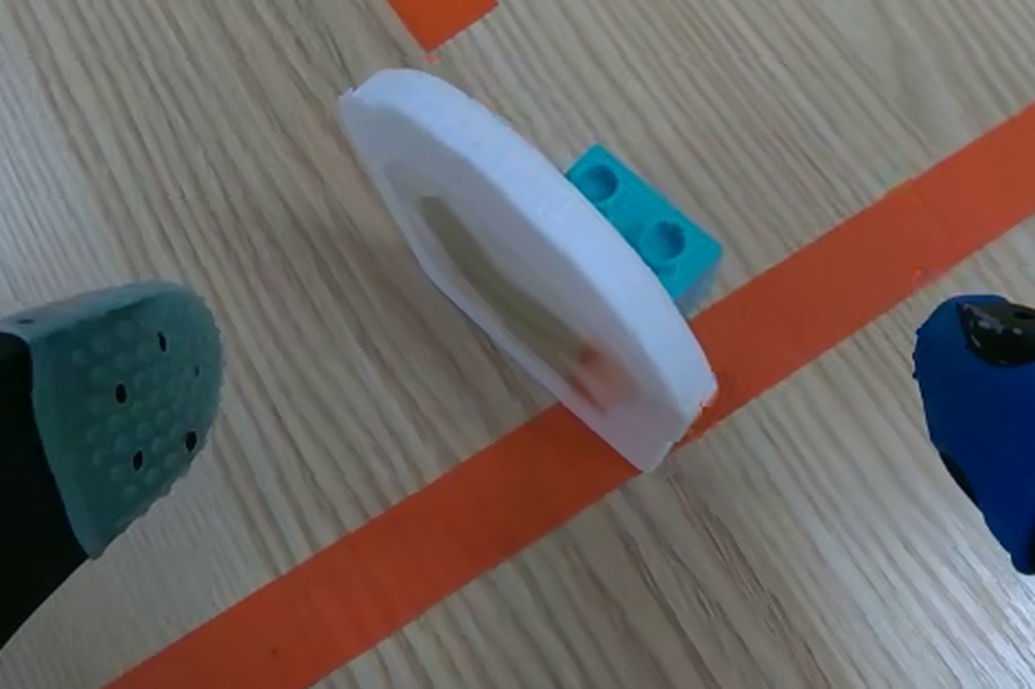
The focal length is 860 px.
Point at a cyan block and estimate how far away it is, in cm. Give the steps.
Position in the image: (672, 246)
Edge pixels: (592, 149), (707, 286)
Apparent size = √((707 - 592)² + (286 - 149)²) = 179 px
Physical size ≈ 3.2 cm
Depth = focal length · physical size / apparent size = 860 · 3.2 / 179 = 15.4 cm
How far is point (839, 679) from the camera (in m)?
0.149
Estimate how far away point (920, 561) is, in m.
0.154
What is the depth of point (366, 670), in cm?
15.0
